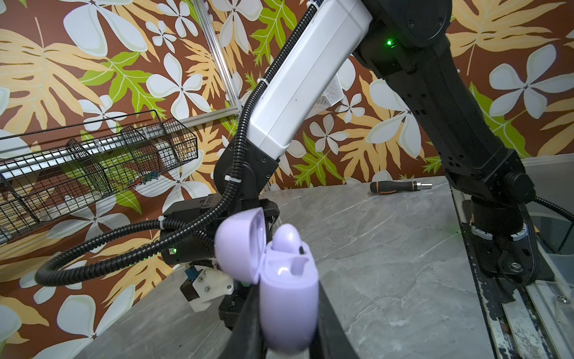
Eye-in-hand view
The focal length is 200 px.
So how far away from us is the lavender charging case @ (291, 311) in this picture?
Roughly 63 mm
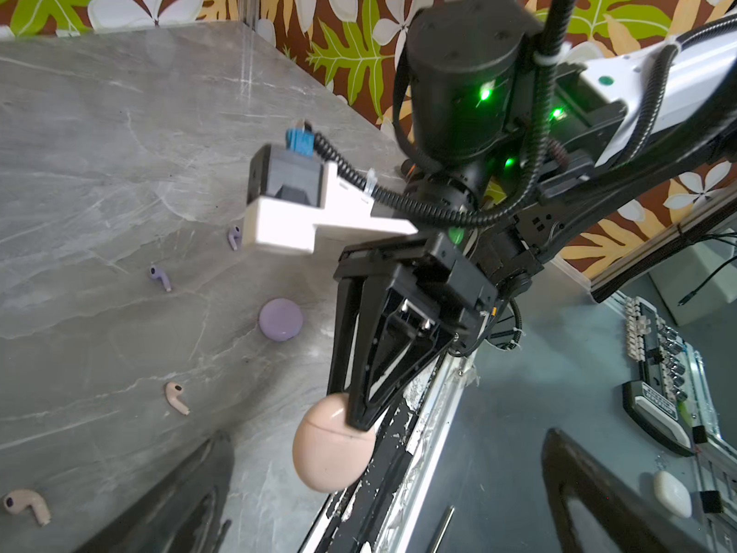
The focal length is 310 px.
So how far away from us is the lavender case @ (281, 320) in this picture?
Roughly 371 mm
